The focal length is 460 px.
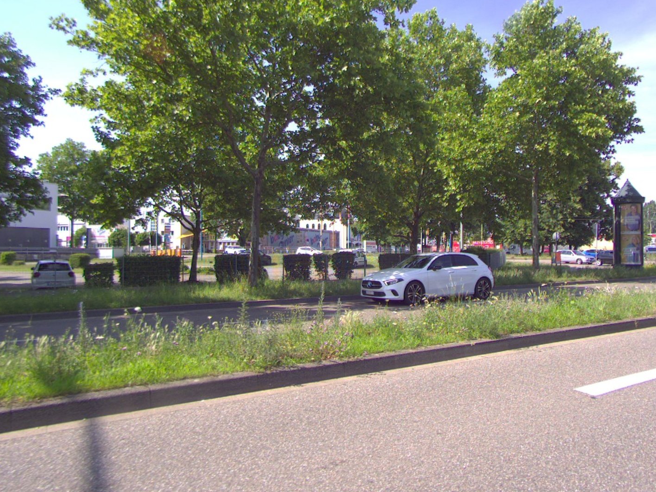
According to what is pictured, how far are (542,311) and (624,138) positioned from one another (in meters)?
18.9

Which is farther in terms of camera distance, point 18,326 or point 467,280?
point 467,280

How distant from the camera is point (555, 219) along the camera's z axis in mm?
73746

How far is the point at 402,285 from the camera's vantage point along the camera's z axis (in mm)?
12771

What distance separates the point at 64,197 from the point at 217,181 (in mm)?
63340

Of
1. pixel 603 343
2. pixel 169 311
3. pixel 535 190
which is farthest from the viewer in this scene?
pixel 535 190

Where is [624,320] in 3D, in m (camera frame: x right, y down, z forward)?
(5.18, 1.25, 7.96)

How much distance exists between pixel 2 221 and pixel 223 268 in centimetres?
964

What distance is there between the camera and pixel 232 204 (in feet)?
84.9

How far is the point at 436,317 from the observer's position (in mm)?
6546

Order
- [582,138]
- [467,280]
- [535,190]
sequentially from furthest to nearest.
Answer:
[535,190] > [582,138] > [467,280]

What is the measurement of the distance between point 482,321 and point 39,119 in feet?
78.2

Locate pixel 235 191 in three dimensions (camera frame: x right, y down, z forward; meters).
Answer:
(-4.57, -2.58, 22.37)

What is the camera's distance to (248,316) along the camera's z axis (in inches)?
385

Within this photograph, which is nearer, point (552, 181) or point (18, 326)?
point (18, 326)

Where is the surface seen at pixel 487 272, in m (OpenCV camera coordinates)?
(4.93, 0.78, 14.06)

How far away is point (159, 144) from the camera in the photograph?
530 inches

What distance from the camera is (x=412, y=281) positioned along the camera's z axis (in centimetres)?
1268

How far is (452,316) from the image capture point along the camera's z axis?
255 inches

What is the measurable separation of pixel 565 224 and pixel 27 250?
81.8m

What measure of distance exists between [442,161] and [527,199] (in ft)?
26.2

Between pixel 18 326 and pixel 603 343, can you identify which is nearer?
pixel 603 343

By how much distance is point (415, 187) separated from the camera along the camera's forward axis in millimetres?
30875
